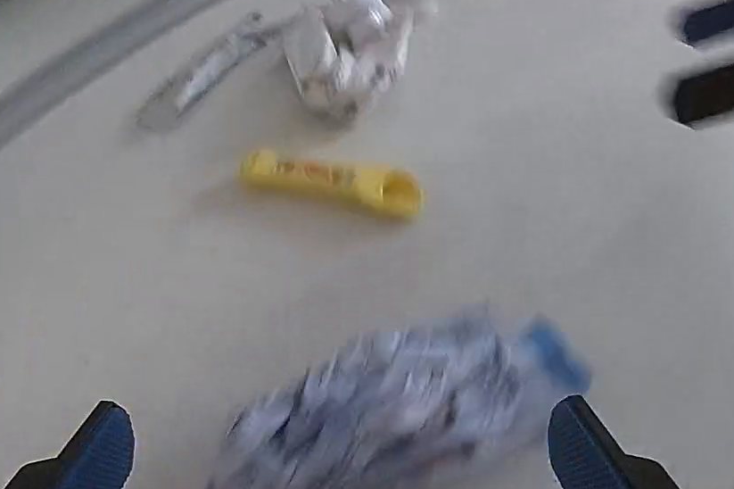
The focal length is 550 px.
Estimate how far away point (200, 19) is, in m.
0.325
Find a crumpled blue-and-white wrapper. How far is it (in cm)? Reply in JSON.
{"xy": [387, 421], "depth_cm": 15.3}
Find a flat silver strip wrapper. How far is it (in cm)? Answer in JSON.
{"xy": [200, 78], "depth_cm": 29.1}
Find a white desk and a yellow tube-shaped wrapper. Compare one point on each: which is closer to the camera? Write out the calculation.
White desk: pixel (155, 319), depth ≈ 21.2 cm
Yellow tube-shaped wrapper: pixel (329, 182), depth ≈ 23.7 cm
Depths: 21.2 < 23.7
Closer to the camera: white desk
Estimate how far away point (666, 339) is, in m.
0.186
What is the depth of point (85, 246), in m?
0.235
